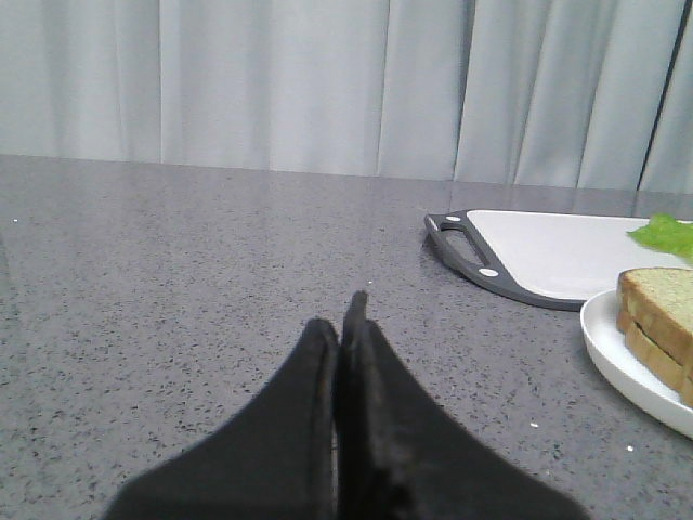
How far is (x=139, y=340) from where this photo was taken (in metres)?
0.320

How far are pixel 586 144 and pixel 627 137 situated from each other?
0.057 meters

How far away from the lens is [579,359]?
32.8 cm

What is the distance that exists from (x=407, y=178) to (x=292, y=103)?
19.9 cm

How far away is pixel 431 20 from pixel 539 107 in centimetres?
19.8

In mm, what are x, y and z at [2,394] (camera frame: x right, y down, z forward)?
(-171, 79, 265)

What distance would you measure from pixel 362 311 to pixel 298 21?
0.662m

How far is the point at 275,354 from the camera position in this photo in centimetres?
31.3

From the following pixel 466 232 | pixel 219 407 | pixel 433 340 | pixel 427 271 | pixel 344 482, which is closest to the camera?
pixel 344 482

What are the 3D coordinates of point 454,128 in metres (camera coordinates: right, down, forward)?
(0.154, -0.155, 0.766)

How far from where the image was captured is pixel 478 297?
15.96 inches

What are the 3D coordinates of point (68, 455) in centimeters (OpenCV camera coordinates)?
(-12.0, 9.4, 23.0)

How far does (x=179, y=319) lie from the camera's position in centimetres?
34.6

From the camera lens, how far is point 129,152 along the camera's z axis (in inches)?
30.16

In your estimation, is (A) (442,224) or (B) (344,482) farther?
(A) (442,224)

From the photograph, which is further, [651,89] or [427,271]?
[651,89]

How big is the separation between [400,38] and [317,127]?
16.4cm

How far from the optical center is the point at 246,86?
2.417 ft

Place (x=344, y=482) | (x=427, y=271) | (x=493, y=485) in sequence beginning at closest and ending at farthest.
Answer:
(x=493, y=485), (x=344, y=482), (x=427, y=271)

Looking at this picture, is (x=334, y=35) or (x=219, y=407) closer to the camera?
(x=219, y=407)

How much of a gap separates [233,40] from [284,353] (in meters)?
0.525

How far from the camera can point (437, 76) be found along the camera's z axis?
2.428ft

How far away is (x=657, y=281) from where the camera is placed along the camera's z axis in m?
0.351
